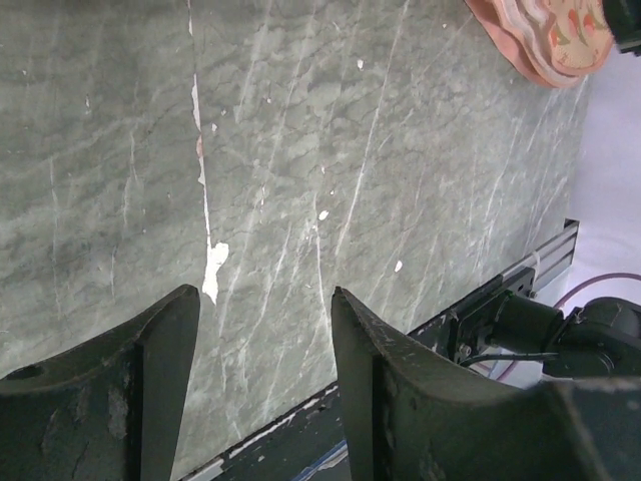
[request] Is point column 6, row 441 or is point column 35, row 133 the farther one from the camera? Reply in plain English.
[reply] Point column 35, row 133 is further away.
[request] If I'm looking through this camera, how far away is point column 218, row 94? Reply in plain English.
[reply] Somewhere near 8.0in.
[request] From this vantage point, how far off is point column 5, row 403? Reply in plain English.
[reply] Roughly 1.7in from the viewpoint.
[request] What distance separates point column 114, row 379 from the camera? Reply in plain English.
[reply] Depth: 2.9in.
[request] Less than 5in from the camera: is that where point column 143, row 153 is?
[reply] No
